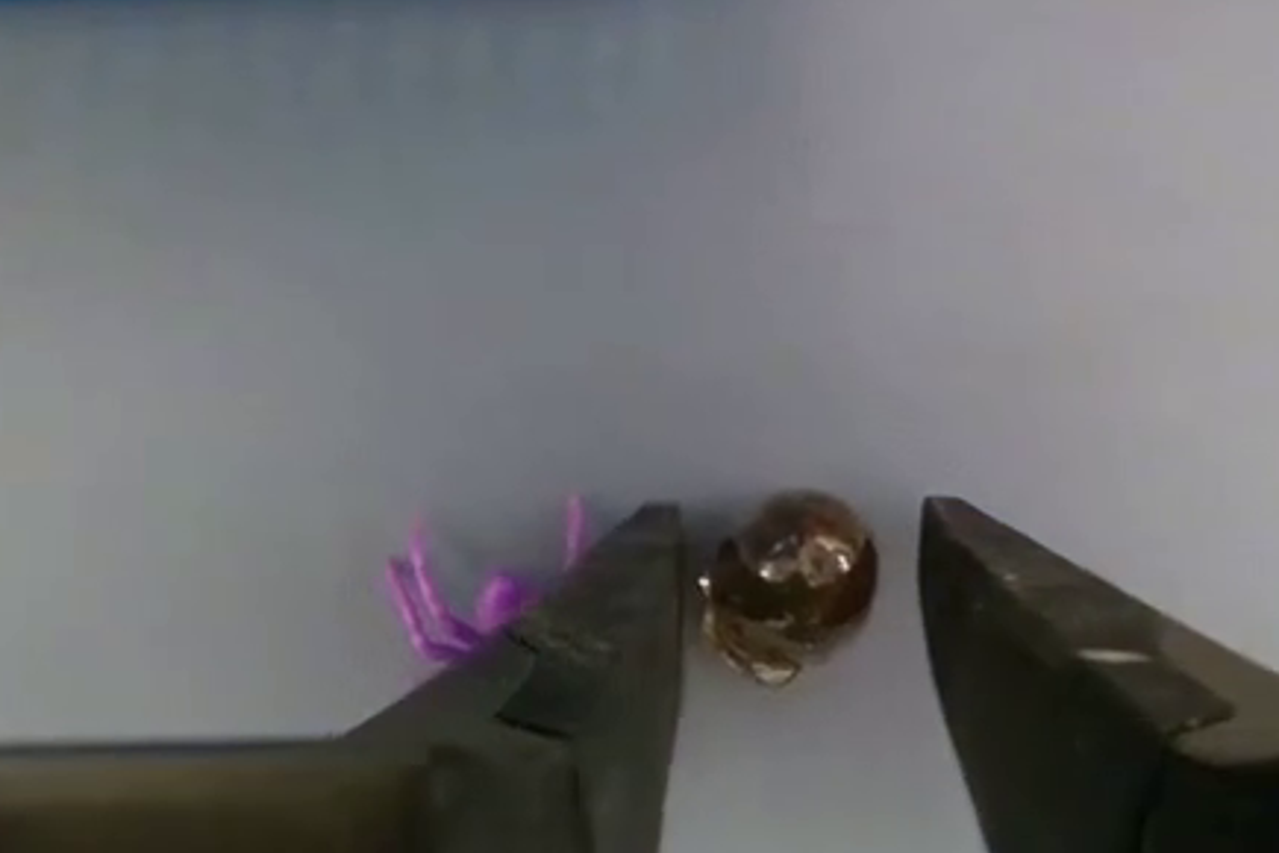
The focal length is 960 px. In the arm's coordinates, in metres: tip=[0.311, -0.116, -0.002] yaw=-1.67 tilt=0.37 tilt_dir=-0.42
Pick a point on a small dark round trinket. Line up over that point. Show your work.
Small dark round trinket: at (786, 577)
Going straight down, the gripper lands at: (795, 563)
Offset right in the picture ≈ -0.003 m
Offset up in the picture ≈ 0.000 m
Picture right, in the arm's axes = (cos(yaw), sin(yaw)) = (cos(-1.67), sin(-1.67)) = (-0.099, -0.995)
Picture up, in the arm's axes = (-sin(yaw), cos(yaw)) = (0.995, -0.099)
Move = offset right * picture right + offset up * picture up = -0.003 * (-0.099, -0.995) + 0.000 * (0.995, -0.099) = (0.000, 0.003) m
Target = tip + move = (0.311, -0.116) + (0.000, 0.003) = (0.311, -0.113) m
Distance to move = sqrt(0.000^2 + 0.003^2) = 0.003 m
Lined up before the move (within 0.02 m)? 0.003 < 0.02, so yes
